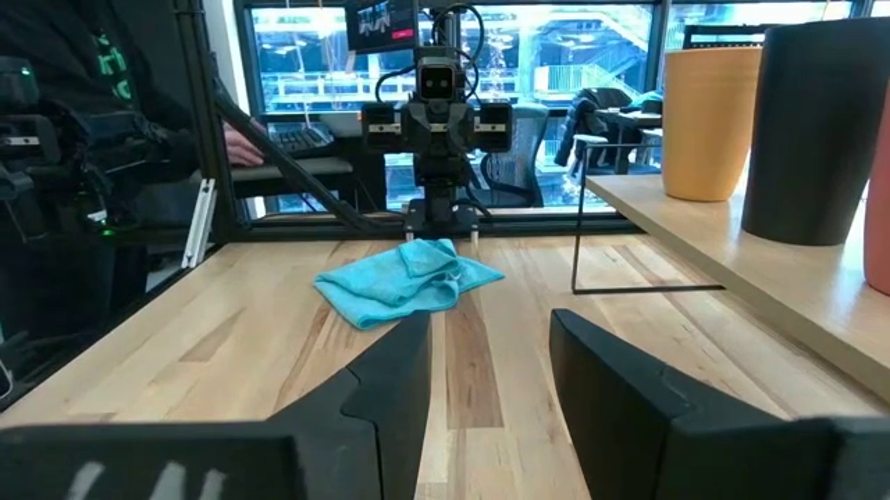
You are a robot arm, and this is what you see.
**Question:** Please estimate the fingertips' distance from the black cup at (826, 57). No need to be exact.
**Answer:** about 11 inches

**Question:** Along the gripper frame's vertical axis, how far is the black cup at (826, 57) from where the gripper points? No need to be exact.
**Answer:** 3 inches up

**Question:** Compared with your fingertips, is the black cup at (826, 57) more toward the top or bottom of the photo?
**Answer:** top

